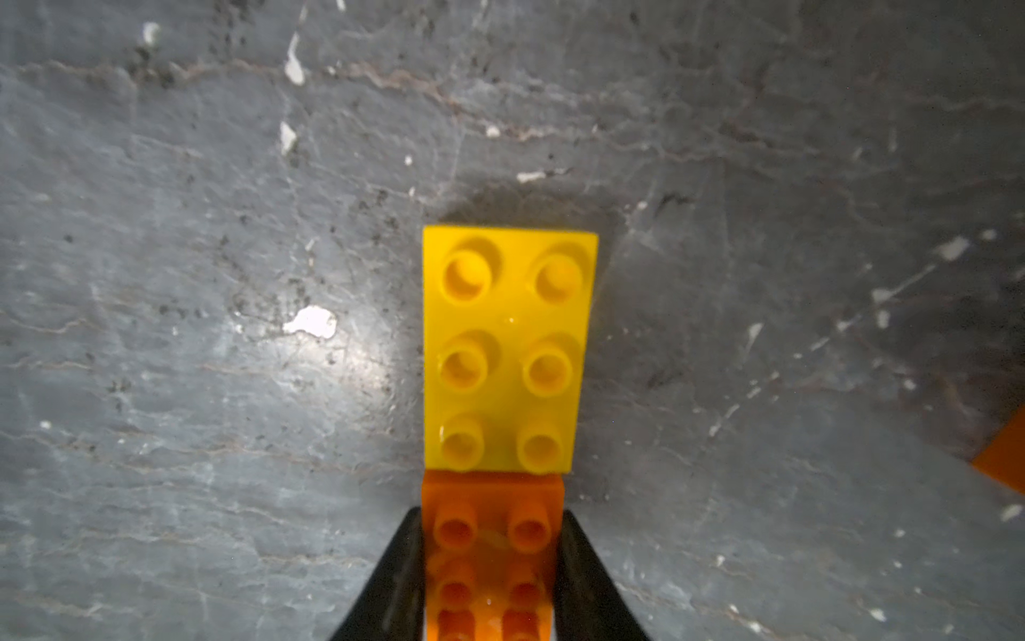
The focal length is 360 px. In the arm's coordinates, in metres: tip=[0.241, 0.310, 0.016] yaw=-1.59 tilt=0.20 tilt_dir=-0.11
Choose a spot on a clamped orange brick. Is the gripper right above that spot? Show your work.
Clamped orange brick: at (492, 559)
Going straight down, the gripper lands at: (497, 526)
Offset right in the picture ~ -0.002 m
Offset up in the picture ~ 0.002 m
Picture right, in the arm's axes = (cos(yaw), sin(yaw)) = (cos(-1.59), sin(-1.59)) = (-0.019, -1.000)
Picture up, in the arm's axes = (-sin(yaw), cos(yaw)) = (1.000, -0.019)
Move = offset right * picture right + offset up * picture up = -0.002 * (-0.019, -1.000) + 0.002 * (1.000, -0.019) = (0.002, 0.002) m
New position = tip + move = (0.241, 0.310) + (0.002, 0.002) = (0.243, 0.312) m
Distance to move = sqrt(0.002**2 + 0.002**2) = 0.003 m
Lined up (within 0.02 m)? 0.003 < 0.02, so yes
